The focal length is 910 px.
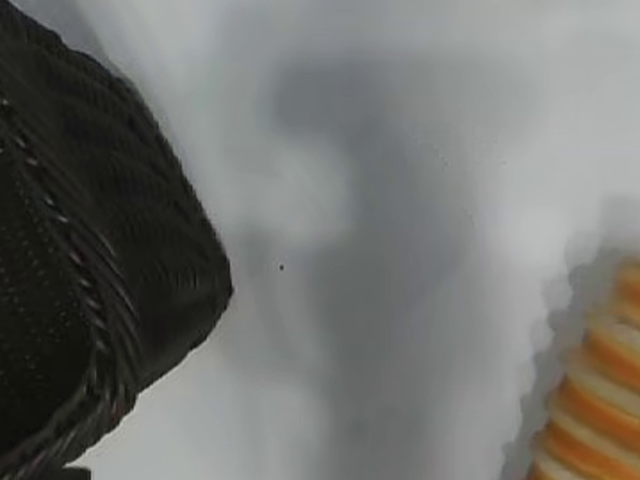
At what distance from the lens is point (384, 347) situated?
33.7 centimetres

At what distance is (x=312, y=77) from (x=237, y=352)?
0.112 m

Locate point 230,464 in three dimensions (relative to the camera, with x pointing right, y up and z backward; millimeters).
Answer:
(-36, -90, -368)

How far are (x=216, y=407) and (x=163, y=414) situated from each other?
0.027 metres

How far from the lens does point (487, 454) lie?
0.314 meters

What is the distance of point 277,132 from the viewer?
362mm

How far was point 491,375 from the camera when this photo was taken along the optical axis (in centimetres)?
31.6

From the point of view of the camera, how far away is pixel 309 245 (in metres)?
0.355

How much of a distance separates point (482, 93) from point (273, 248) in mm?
102

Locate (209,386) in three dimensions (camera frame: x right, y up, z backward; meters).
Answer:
(-0.045, -0.060, -0.375)

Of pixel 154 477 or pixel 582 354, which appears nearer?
pixel 582 354

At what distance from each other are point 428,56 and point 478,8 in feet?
0.079

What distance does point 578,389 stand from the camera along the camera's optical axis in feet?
0.870

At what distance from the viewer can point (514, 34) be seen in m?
0.319

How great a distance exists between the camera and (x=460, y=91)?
327 millimetres

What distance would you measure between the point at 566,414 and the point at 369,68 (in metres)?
0.150

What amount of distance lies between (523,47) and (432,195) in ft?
0.197

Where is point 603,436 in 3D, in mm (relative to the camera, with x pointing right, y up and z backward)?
(81, -56, -255)

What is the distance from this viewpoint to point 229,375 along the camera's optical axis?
37.1 centimetres
